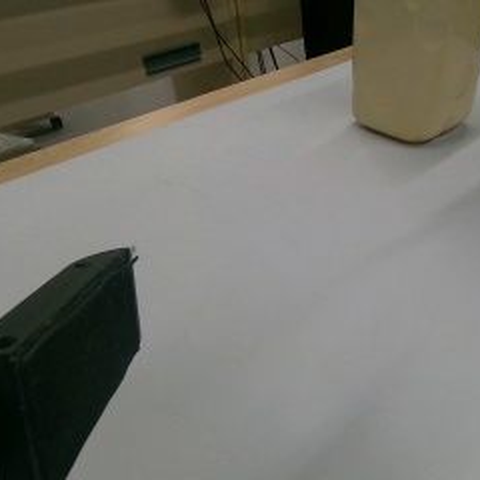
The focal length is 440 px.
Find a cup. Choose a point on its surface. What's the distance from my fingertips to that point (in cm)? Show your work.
Where the fingertips would meet: at (325, 268), depth ≈ 11.4 cm
Cup: at (419, 65), depth ≈ 30.4 cm
Forward = object depth - fingertip depth = 30.4 - 11.4 = 19.0 cm
Right of the fingertips ≈ 8.2 cm
Down from the fingertips ≈ -13.1 cm
Straight-line distance = sqrt(forward^2 + right^2 + down^2) = sqrt(19.0^2 + 8.2^2 + (-13.1)^2) = 24.5 cm
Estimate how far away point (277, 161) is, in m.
0.340
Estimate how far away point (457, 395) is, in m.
0.176
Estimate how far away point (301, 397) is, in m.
0.180
